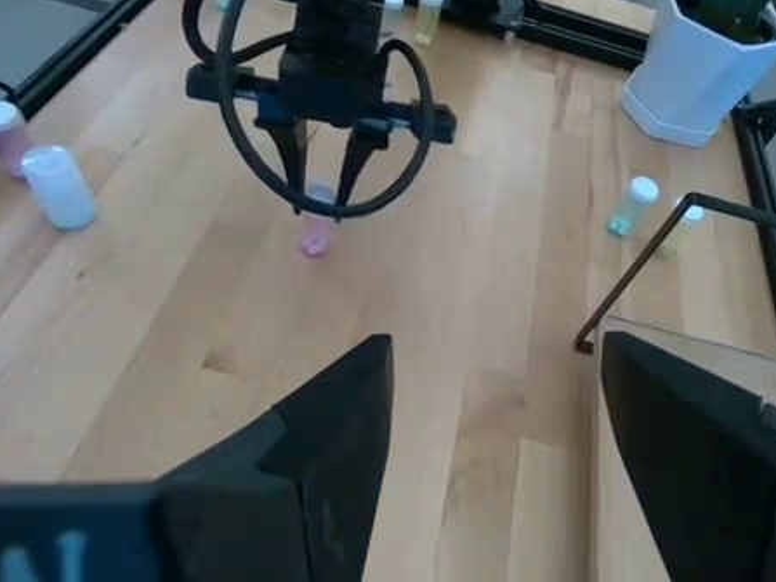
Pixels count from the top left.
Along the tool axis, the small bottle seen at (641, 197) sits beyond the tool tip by 41cm.
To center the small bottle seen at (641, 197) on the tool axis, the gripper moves 16cm to the right and 7cm down.
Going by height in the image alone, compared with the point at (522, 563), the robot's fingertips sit higher.
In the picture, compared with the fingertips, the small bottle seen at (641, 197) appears higher.
